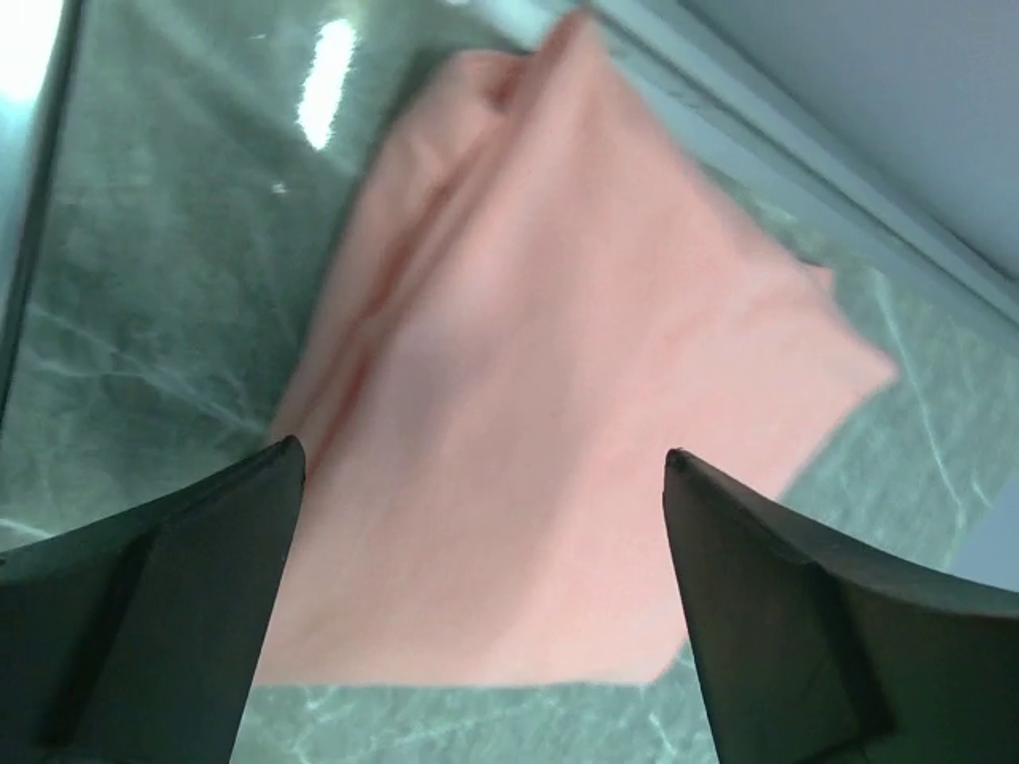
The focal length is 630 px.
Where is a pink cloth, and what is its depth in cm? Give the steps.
Pixel: (550, 309)
Edges: (310, 682), (701, 177)
Span in the image = √((701 − 310)² + (682 − 177)²) = 639 px
Physical span ≈ 20.8 cm
Depth = focal length × physical span / span in the image = 630 × 20.8 / 639 = 20.5 cm
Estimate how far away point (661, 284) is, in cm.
20.8
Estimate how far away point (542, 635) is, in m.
0.251
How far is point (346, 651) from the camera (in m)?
0.206
